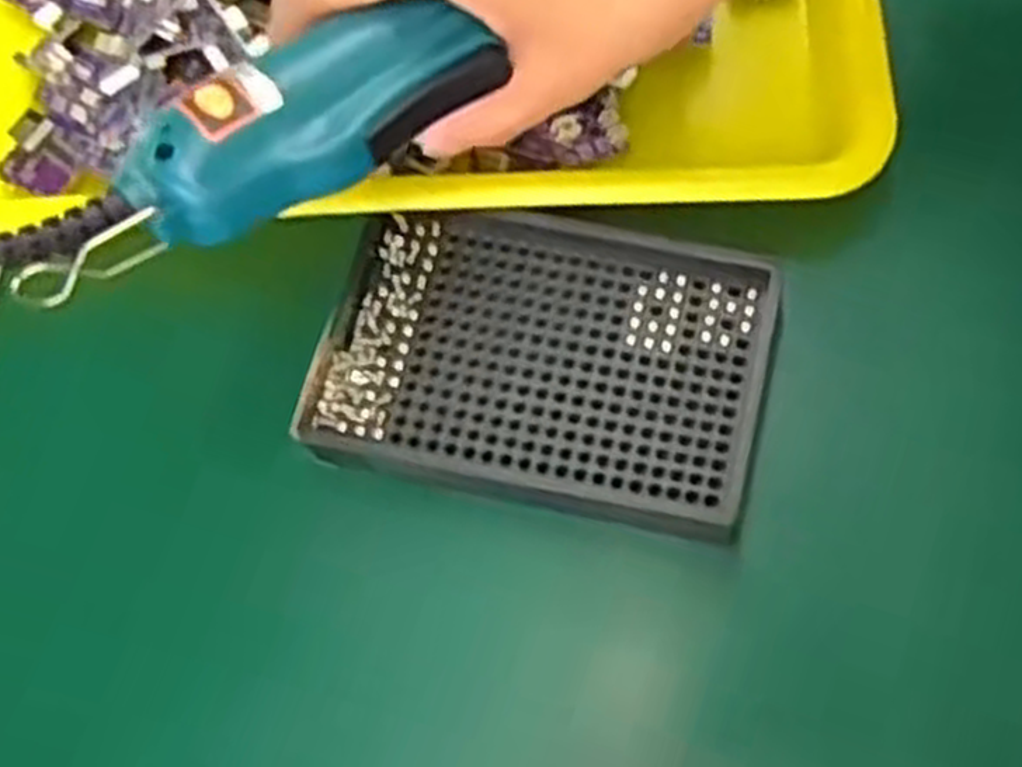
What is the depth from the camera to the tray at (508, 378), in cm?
35.5
